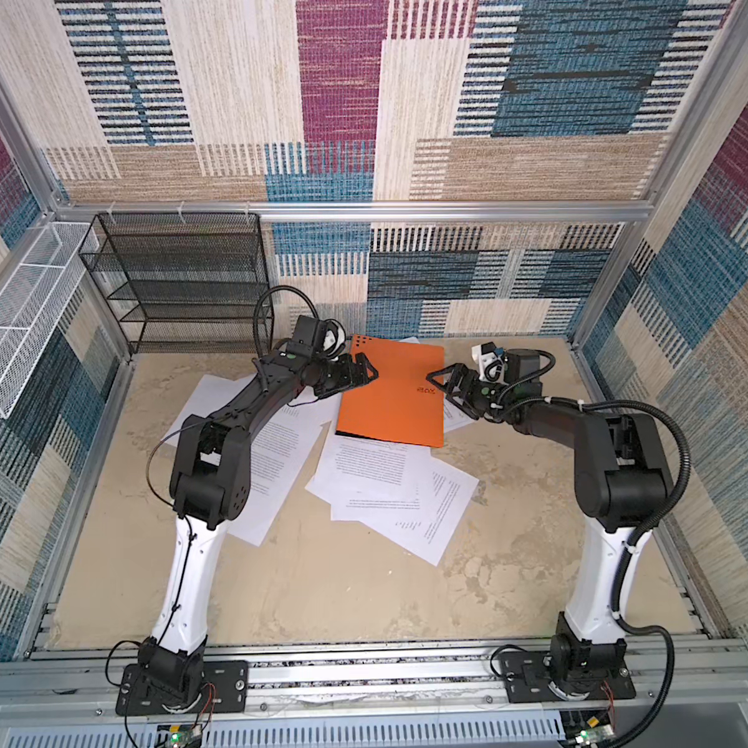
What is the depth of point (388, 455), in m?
1.015
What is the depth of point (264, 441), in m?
1.040
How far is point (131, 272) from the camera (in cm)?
109.3
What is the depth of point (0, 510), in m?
0.805
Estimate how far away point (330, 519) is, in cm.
92.6
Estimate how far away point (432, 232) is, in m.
1.040
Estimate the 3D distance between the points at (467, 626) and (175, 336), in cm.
94.6
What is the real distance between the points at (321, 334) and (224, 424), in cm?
29.9
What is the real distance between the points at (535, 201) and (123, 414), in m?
1.028
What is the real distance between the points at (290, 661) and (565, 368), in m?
0.909
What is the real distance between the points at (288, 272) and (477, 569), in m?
0.752
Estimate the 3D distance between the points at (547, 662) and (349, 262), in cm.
86.2
